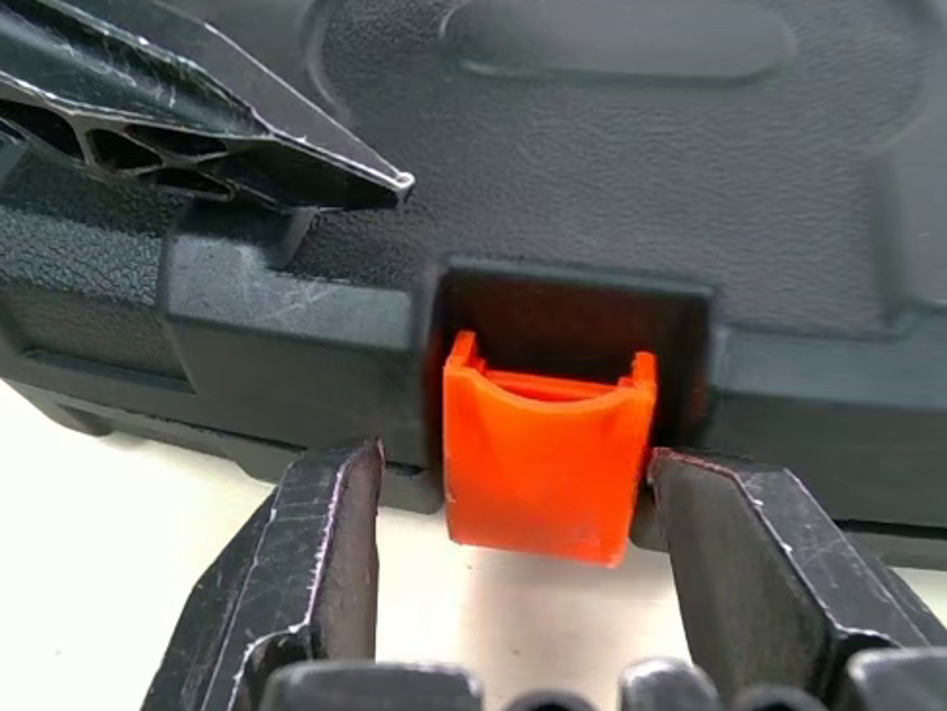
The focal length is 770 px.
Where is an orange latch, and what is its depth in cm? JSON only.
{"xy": [543, 452], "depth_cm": 10.7}
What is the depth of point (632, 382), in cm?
10.5
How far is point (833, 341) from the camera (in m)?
0.10
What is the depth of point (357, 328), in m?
0.10
